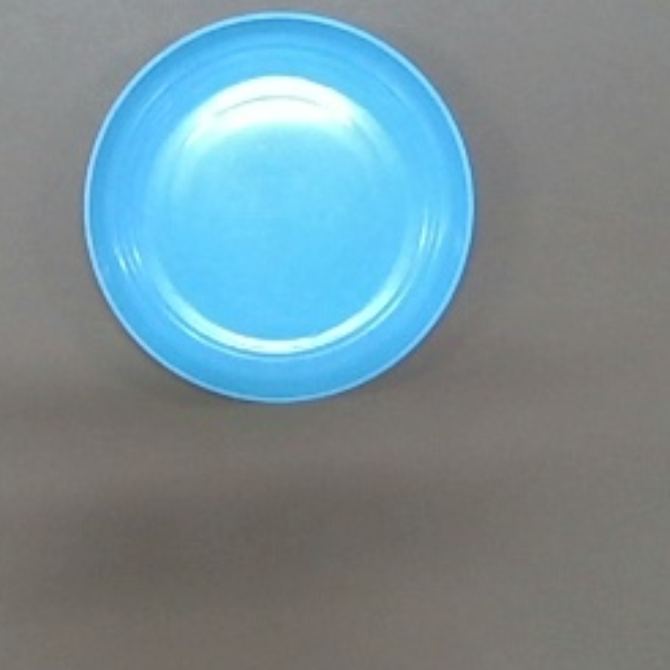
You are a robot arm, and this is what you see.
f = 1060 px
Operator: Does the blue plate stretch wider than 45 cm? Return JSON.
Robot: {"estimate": false}
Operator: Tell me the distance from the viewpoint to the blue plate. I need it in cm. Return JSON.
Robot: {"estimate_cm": 55.3}
